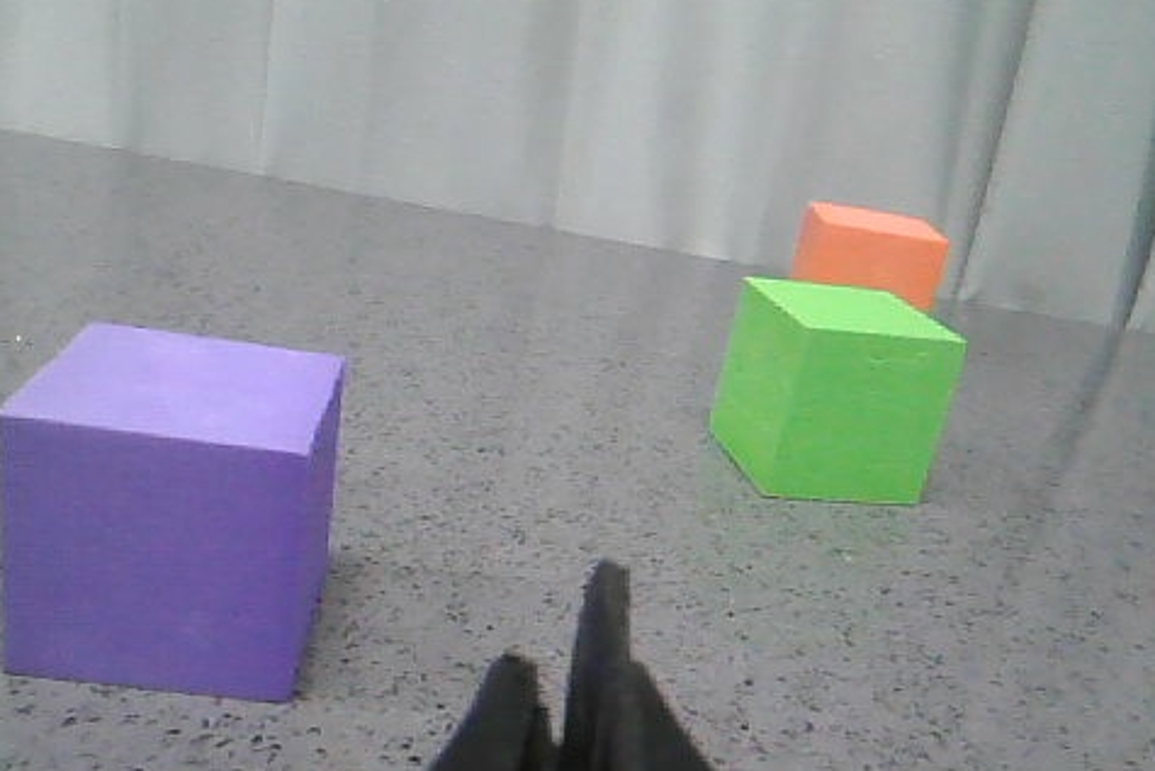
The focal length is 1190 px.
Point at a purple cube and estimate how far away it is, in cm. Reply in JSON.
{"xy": [166, 456], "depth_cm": 23.4}
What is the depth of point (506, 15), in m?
0.705
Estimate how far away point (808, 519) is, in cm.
39.8
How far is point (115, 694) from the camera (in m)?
0.253
